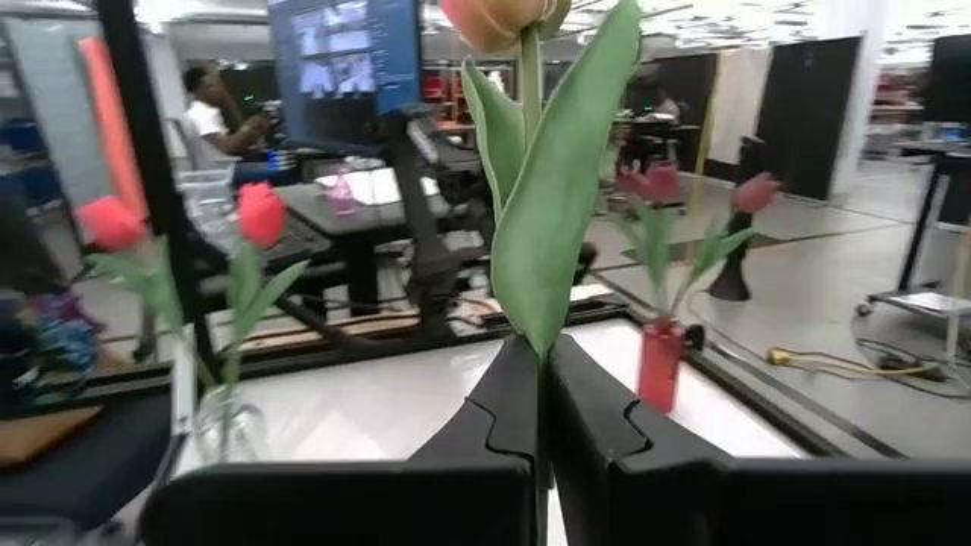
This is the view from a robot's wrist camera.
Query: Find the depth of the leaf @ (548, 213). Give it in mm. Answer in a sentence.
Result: In this image, the depth of the leaf @ (548, 213) is roughly 105 mm.
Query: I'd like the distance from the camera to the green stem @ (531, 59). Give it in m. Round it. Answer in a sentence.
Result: Looking through the camera, the green stem @ (531, 59) is about 0.12 m away.
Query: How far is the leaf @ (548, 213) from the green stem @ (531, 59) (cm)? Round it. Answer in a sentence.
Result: A string stretched from the leaf @ (548, 213) to the green stem @ (531, 59) would measure 4 cm.
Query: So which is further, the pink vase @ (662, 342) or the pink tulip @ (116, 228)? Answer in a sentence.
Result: Of the pink vase @ (662, 342) and the pink tulip @ (116, 228), the camera is farther from the pink vase.
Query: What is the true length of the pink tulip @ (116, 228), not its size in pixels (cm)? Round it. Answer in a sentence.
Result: In real life, the pink tulip @ (116, 228) is about 5 cm long.
